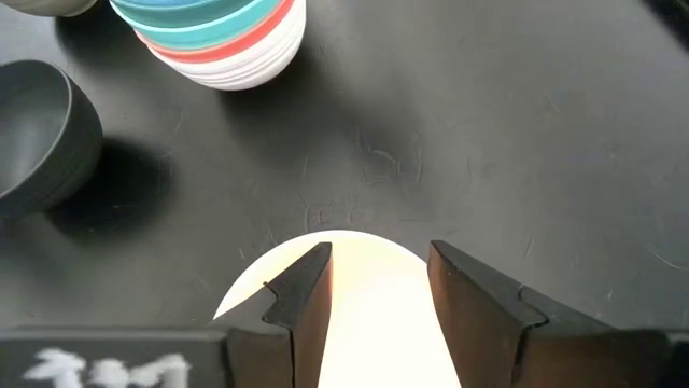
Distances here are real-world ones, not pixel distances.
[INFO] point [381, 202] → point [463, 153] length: 8.0 centimeters
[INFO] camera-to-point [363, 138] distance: 31.6 centimeters
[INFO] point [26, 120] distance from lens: 35.0 centimeters
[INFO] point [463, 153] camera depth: 29.3 centimeters
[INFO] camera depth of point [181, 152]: 34.6 centimeters
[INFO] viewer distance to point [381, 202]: 29.0 centimeters
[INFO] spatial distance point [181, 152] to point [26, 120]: 16.4 centimeters
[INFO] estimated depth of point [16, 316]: 31.3 centimeters
